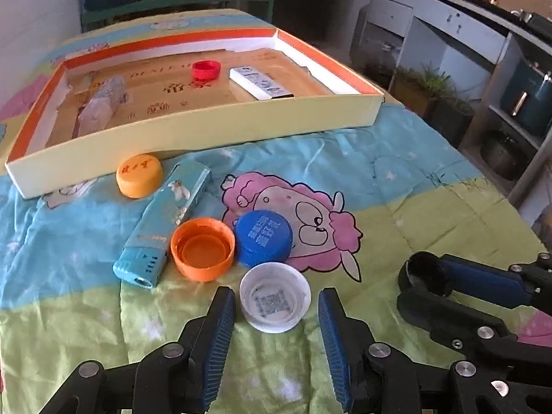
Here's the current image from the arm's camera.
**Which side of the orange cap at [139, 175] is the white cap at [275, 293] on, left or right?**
Right

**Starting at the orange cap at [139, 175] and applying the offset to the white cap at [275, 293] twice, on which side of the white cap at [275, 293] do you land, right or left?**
Right

